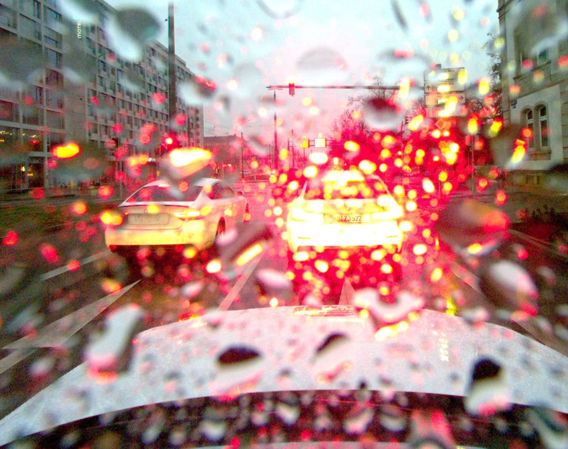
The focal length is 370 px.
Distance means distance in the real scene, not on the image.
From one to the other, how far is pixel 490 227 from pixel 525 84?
10963mm

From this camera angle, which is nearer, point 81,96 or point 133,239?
point 133,239

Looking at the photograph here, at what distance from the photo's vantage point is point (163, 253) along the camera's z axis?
611cm

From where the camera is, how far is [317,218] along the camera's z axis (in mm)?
5338

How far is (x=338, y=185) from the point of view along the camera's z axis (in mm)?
5254

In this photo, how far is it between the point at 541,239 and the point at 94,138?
6942 centimetres

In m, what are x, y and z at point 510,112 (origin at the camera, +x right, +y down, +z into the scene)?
(11.34, -5.47, 16.82)

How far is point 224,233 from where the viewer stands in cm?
714

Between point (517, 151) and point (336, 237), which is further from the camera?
point (517, 151)

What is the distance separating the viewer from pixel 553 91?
529 inches

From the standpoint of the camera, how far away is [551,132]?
1393 cm

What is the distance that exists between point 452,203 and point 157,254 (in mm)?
12046

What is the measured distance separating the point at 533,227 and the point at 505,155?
30.5ft

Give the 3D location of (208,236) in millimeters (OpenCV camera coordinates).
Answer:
(-1224, 157, 6343)

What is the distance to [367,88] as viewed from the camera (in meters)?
16.4

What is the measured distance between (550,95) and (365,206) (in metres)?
13.8

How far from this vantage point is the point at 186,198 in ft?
20.2

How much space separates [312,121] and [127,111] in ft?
121

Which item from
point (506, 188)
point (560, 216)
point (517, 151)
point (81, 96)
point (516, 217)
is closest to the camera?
point (560, 216)

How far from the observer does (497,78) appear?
1440cm

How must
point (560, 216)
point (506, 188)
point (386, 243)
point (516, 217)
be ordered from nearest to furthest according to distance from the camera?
point (386, 243) → point (560, 216) → point (516, 217) → point (506, 188)

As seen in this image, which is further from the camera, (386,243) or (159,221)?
(159,221)

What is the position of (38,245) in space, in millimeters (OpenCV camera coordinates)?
(-5336, 382, 8836)
